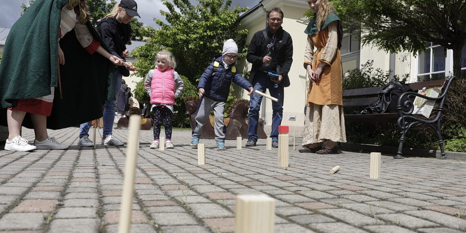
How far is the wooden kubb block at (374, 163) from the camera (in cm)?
335.0
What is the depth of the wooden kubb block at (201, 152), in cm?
391.6
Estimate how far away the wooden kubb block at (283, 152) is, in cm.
389.9
